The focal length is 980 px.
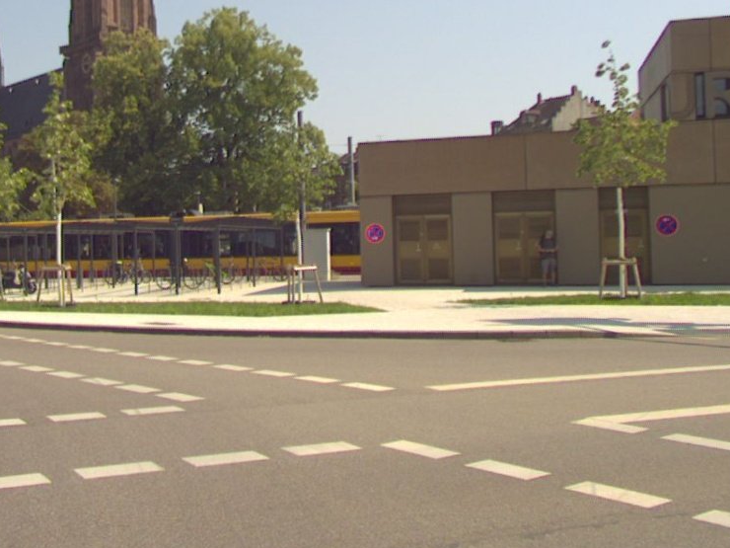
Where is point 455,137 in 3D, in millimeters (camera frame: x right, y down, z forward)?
(2658, -4131, 31601)

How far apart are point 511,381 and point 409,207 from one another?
74.1ft

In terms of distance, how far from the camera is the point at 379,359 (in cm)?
1173

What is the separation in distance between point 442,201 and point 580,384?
74.1 ft

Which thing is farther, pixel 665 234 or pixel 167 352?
pixel 665 234

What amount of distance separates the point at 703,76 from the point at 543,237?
623 cm

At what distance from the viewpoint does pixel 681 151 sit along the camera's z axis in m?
30.7

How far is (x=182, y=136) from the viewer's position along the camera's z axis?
248ft

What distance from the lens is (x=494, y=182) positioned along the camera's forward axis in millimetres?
31501

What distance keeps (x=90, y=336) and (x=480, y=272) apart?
58.8 feet

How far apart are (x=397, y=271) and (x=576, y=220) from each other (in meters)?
5.50

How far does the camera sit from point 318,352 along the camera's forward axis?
12.3 m

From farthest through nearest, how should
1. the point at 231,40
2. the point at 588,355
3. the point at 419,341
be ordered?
the point at 231,40 → the point at 419,341 → the point at 588,355

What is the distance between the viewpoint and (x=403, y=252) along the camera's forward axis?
3230 centimetres

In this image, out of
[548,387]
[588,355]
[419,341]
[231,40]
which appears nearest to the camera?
[548,387]

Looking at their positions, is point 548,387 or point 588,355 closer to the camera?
point 548,387

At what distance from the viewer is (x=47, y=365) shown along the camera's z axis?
35.7ft

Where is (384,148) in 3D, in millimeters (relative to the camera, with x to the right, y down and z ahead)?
(527, -3877, 31909)

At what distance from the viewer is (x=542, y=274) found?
31719mm

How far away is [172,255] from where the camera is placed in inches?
1959

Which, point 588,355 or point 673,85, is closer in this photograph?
point 588,355

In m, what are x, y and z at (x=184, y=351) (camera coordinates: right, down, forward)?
(-2.33, 0.98, 12.68)

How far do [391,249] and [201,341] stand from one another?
1764cm
